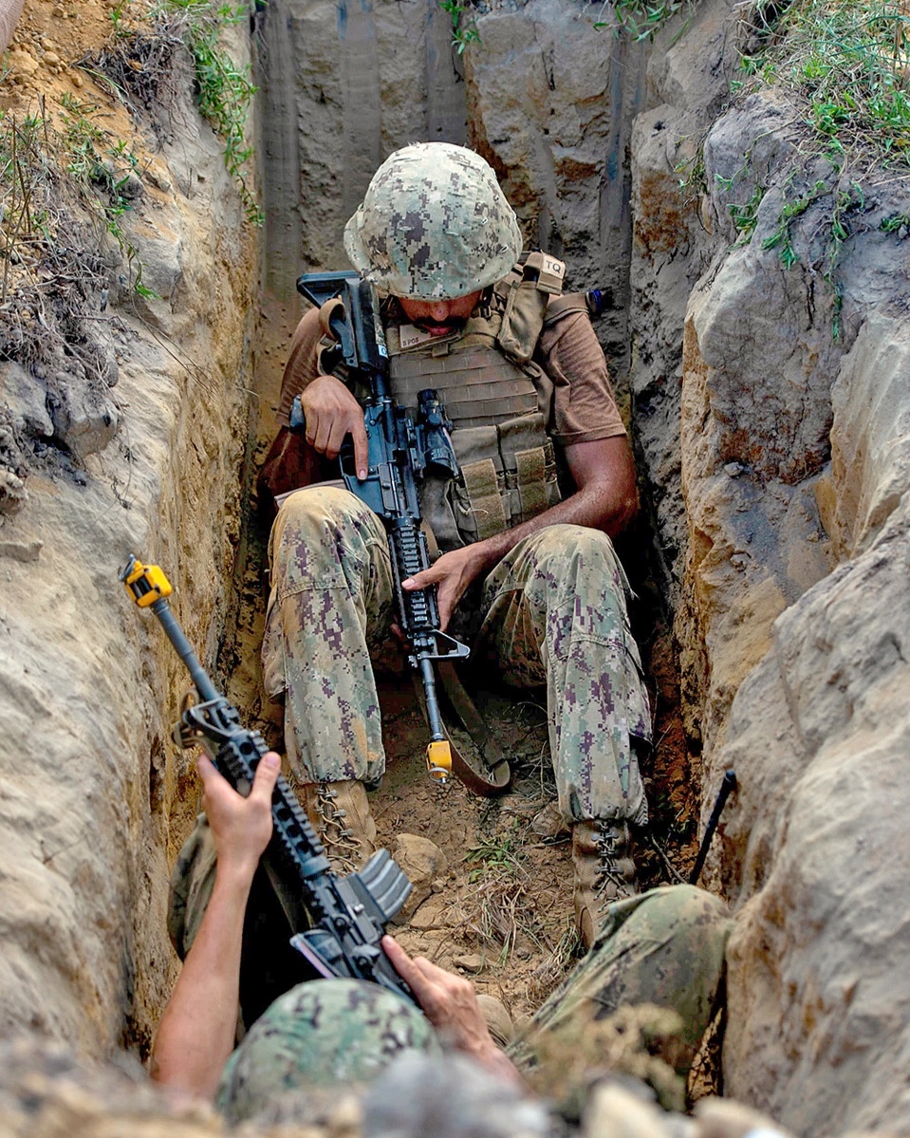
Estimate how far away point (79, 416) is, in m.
3.76
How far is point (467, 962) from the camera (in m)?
3.98
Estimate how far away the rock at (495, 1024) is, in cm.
347.1
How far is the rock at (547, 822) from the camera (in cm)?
440.6
